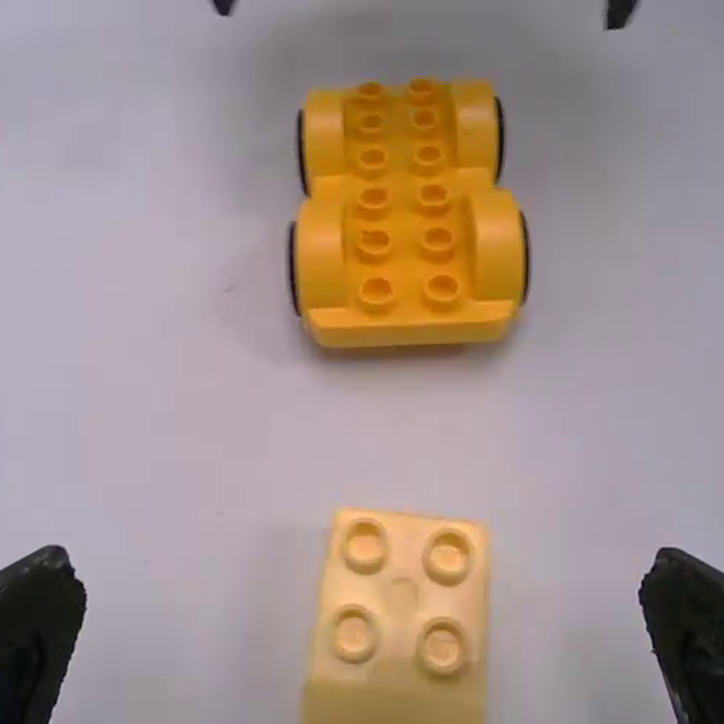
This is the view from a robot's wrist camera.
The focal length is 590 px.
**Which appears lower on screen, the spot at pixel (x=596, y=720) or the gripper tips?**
The spot at pixel (x=596, y=720).

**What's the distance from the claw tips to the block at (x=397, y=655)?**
2.1 cm.

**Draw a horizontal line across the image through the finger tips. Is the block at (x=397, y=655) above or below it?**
Below.

